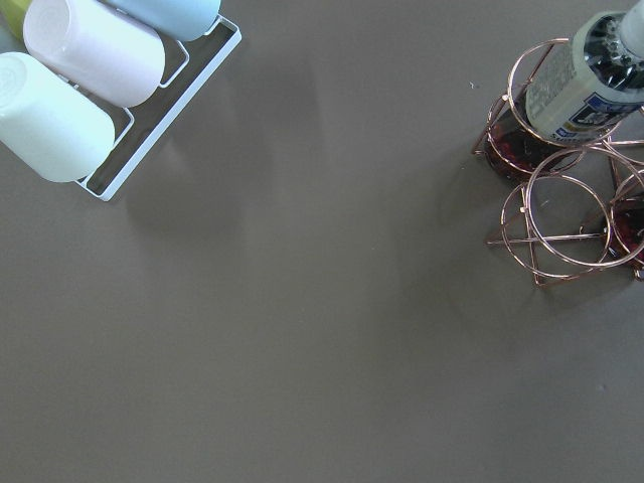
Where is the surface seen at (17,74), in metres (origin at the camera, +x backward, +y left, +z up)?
(-0.327, 0.214, 0.119)

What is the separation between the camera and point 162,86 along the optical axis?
1.600 ft

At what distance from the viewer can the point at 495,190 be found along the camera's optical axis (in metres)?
0.444

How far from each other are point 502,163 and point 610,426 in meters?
0.242

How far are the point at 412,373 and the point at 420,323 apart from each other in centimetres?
4.5

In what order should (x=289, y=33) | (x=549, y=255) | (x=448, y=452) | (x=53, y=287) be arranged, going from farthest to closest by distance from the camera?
(x=289, y=33) > (x=53, y=287) > (x=549, y=255) > (x=448, y=452)

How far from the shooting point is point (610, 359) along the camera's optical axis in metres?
0.405

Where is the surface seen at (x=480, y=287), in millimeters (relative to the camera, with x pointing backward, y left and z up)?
(-426, -144, -39)

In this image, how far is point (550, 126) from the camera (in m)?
0.323

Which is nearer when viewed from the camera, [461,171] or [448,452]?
[448,452]

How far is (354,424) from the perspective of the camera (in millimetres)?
410

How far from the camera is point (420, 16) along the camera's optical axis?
19.19 inches

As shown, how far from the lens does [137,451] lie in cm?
41.8

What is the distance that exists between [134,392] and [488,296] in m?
0.335

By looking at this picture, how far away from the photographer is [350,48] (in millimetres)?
486

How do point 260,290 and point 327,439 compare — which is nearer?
point 327,439

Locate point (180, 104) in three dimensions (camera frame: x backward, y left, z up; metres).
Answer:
(-0.486, 0.147, 0.146)

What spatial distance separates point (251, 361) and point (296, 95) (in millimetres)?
268

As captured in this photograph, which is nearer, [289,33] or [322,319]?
[322,319]

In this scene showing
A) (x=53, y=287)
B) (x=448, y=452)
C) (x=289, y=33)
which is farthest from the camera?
(x=289, y=33)

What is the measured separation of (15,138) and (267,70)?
0.245 m

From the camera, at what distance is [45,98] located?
335 millimetres

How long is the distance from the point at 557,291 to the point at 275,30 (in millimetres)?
383
